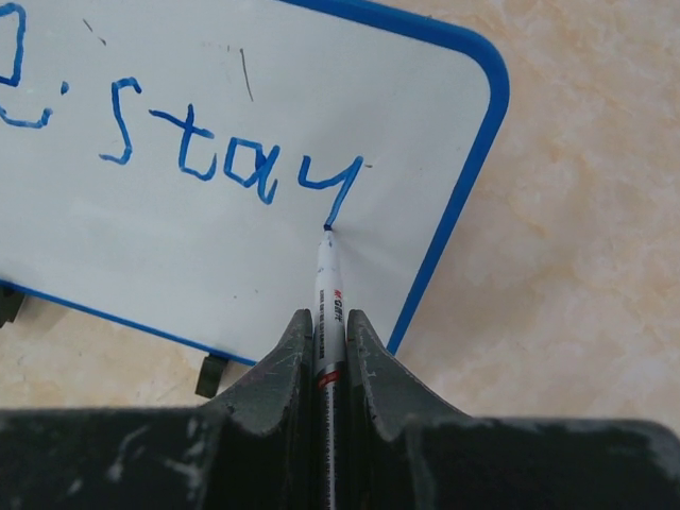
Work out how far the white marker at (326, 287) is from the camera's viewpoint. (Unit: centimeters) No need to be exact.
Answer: 15 cm.
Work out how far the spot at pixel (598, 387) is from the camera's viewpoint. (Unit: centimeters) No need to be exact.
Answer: 30 cm.
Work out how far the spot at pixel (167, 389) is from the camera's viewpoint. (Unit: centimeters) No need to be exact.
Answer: 30 cm.
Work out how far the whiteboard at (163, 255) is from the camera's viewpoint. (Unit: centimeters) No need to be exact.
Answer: 24 cm.
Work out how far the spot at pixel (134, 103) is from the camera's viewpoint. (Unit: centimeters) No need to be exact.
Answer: 18 cm.
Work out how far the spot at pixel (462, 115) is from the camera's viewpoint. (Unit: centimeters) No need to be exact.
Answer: 15 cm.
